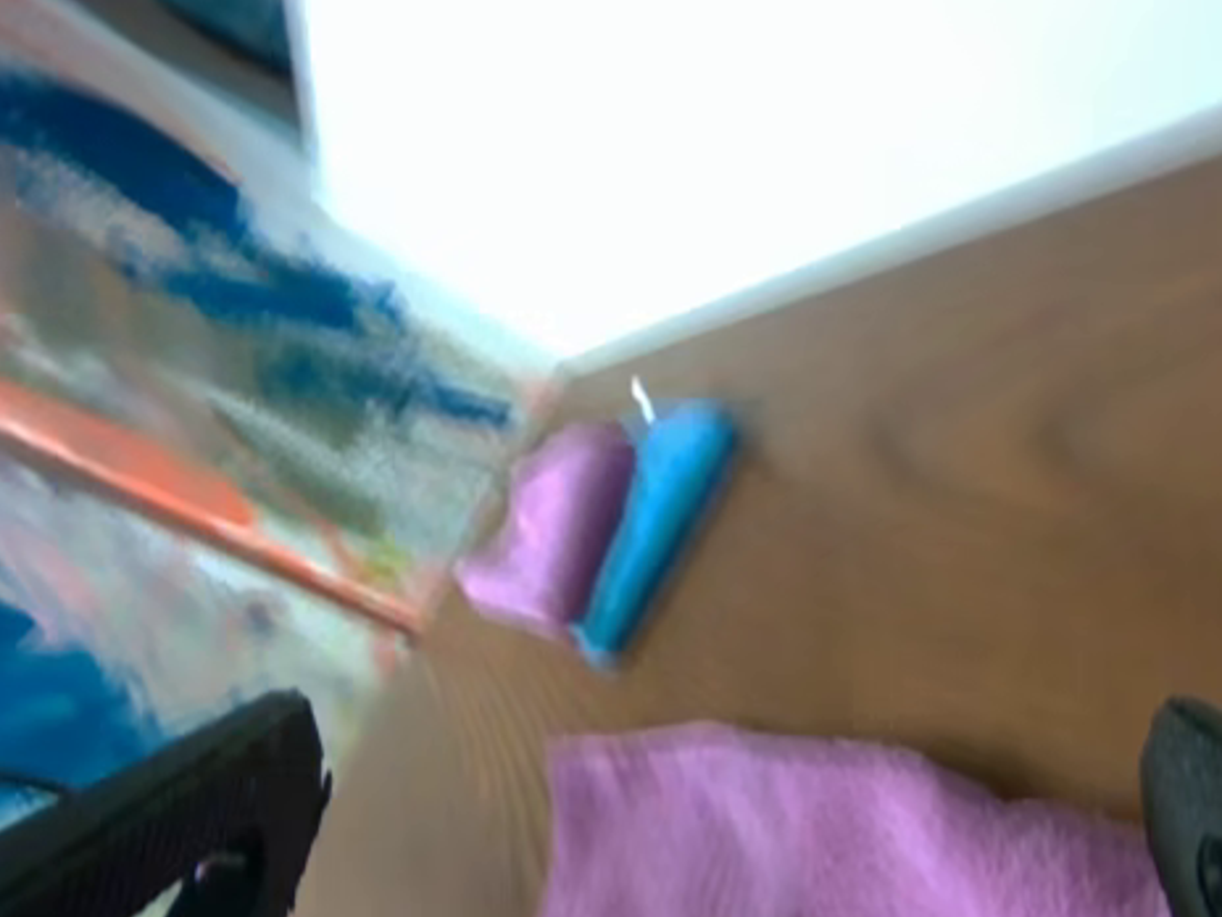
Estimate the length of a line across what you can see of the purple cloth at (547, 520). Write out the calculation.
Actual size ≈ 11.7 cm
Edges: (507, 620), (586, 425)
Size in pixels = √((586 - 507)² + (620 - 425)²) = 210 px
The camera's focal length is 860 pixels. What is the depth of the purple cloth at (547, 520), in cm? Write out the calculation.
Distance = focal length × actual size / size in pixels = 860 × 11.7 / 210 = 47.9 cm
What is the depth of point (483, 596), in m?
0.50
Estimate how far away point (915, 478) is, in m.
0.29
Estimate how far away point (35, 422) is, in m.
1.04
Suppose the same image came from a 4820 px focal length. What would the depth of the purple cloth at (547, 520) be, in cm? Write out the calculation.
Distance = focal length × actual size / size in pixels = 4820 × 11.7 / 210 = 268.5 cm
